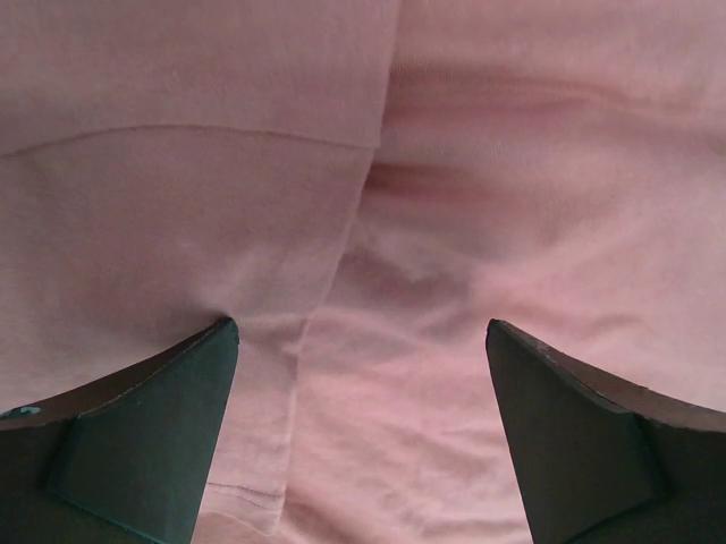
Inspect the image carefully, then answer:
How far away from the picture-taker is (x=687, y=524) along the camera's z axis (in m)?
0.06

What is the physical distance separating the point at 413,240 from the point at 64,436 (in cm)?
10.7

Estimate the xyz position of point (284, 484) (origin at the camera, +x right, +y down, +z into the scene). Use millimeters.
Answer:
(-37, 93, 201)

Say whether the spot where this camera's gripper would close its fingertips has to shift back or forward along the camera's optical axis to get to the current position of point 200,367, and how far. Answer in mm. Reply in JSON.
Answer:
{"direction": "back", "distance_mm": 34}

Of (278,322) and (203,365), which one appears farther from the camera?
(278,322)

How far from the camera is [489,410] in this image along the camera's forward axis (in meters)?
0.20

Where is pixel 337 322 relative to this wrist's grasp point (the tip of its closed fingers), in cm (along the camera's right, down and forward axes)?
(-0.8, -0.2, 0.8)

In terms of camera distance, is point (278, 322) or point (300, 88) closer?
point (300, 88)

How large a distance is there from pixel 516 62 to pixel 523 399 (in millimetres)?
90

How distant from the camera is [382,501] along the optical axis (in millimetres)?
221

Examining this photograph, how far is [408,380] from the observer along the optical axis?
17.9cm

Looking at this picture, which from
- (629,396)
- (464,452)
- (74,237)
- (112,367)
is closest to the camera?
(629,396)

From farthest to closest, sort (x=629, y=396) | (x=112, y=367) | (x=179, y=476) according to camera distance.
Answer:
(x=112, y=367) → (x=179, y=476) → (x=629, y=396)

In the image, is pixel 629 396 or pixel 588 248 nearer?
pixel 629 396

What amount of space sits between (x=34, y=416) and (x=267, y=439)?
123mm

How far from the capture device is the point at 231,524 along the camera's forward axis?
0.680ft

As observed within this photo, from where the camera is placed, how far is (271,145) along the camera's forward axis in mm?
121

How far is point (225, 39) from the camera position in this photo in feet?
0.35

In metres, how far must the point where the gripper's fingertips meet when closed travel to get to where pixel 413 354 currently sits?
0.03

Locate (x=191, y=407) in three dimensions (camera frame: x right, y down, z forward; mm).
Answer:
(-43, 32, 110)

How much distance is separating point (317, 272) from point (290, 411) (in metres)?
0.07

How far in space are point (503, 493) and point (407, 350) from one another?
0.388 feet

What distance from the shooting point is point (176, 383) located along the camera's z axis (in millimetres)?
101

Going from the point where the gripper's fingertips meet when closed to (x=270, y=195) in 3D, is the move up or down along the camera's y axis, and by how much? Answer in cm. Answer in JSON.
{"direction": "up", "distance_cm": 4.1}

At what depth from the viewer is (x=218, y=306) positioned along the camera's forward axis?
143mm

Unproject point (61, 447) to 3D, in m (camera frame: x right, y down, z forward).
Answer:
(-0.044, 0.024, 0.064)

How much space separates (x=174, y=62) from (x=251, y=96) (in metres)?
0.02
